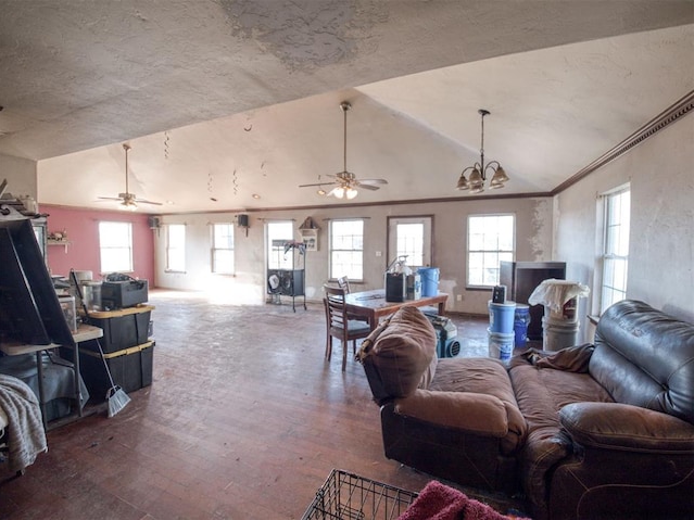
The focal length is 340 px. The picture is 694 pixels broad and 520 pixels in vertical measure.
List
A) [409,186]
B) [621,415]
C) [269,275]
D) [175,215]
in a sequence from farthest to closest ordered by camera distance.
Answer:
[175,215]
[269,275]
[409,186]
[621,415]

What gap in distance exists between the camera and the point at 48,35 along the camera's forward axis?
1.39 metres

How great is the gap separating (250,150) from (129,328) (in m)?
3.92

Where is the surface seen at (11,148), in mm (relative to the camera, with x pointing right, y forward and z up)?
(-2821, 2844, 940)

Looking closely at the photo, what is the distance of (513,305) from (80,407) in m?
4.10

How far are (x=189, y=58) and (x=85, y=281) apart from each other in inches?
95.9

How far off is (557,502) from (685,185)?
2.01 metres

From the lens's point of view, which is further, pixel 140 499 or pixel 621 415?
pixel 140 499

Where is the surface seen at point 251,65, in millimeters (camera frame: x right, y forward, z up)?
(-477, 1690, 970)

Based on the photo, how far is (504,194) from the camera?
609 centimetres

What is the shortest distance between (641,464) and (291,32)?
2.33 metres

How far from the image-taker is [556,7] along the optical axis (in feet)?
4.13

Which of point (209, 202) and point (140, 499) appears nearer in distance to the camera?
point (140, 499)

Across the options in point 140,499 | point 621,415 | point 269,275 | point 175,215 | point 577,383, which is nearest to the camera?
point 621,415

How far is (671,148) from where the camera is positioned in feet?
7.41

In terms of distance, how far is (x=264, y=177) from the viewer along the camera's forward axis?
22.5 ft

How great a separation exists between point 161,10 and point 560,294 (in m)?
3.77

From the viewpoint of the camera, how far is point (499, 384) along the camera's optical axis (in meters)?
2.21

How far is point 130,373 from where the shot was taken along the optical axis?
315 centimetres

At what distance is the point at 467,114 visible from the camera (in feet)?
11.9

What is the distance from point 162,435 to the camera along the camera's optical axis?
8.03 ft

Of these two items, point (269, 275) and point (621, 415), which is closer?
point (621, 415)

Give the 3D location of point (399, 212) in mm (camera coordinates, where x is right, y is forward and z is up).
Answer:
(1060, 6908, 974)
